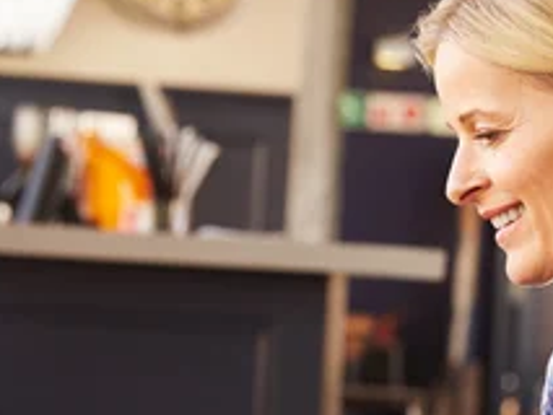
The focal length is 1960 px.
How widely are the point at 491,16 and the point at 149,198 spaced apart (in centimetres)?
396

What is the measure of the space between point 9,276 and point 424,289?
9.62 m

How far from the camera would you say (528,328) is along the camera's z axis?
13.0 m

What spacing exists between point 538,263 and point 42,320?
9.52 feet

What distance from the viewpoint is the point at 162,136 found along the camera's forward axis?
5.62m

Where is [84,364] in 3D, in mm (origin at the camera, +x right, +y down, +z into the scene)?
(-416, 342, 4303)

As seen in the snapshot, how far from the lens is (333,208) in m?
7.61

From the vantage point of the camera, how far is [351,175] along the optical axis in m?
13.8

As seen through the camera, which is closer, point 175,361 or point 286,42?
point 175,361

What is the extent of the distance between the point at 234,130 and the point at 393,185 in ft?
18.6

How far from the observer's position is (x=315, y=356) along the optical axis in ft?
14.3

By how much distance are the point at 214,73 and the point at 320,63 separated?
1029 mm

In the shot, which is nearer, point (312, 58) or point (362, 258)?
point (362, 258)

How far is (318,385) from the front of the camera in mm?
4347

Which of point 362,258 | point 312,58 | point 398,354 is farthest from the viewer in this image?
point 398,354

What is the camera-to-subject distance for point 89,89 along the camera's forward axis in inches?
320

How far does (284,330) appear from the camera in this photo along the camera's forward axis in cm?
435

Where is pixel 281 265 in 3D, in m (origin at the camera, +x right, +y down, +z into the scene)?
(0.01, 0.13, 4.27)

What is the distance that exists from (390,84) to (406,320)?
1.65 metres

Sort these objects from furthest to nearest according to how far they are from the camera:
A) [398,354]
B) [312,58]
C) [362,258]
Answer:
1. [398,354]
2. [312,58]
3. [362,258]

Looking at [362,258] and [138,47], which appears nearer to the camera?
[362,258]

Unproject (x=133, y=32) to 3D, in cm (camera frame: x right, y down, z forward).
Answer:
(-58, -72, 820)

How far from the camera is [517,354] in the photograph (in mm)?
13215
